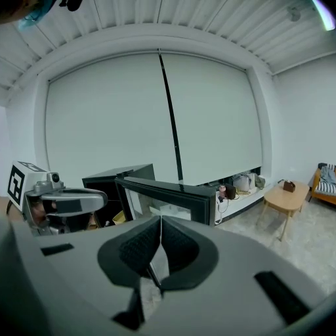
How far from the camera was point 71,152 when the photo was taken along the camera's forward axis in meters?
0.910

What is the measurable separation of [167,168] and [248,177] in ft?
4.014

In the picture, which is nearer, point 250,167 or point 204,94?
point 204,94

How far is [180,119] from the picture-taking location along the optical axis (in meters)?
1.139

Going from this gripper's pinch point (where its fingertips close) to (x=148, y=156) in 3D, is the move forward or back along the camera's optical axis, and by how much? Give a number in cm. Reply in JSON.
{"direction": "forward", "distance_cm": 104.0}

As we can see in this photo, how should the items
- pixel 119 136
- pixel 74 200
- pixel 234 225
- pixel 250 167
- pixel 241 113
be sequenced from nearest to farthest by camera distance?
1. pixel 74 200
2. pixel 119 136
3. pixel 234 225
4. pixel 241 113
5. pixel 250 167

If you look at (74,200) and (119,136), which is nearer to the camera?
(74,200)

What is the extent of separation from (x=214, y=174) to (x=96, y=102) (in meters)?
1.806

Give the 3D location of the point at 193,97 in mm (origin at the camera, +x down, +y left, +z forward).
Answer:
(-925, -341, 1130)

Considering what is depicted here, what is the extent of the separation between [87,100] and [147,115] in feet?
2.643

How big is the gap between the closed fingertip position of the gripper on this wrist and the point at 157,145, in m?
1.098

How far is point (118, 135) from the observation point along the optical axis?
1028mm

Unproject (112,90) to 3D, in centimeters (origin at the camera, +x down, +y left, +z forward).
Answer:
(-95.2, 66.9, 91.5)

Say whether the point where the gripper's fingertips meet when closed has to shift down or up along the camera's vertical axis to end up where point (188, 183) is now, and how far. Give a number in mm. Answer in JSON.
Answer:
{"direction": "down", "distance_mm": 148}

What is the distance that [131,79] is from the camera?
3.088ft

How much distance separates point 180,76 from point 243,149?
145.5 cm

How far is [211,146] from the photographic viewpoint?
4.199 ft

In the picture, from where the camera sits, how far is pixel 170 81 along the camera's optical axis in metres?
1.037

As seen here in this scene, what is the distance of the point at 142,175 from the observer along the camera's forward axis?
59.3 centimetres

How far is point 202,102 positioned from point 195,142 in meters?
0.568

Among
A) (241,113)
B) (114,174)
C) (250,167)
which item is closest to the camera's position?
(114,174)

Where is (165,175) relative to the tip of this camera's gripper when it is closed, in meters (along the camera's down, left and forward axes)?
(0.041, 0.023, 1.120)

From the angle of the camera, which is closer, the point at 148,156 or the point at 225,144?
the point at 148,156

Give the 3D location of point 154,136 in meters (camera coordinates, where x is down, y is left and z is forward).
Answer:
(-0.375, 0.163, 1.125)

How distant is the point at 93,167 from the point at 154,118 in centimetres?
93.0

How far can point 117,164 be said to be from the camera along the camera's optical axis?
107.5cm

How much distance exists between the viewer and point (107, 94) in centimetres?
91.2
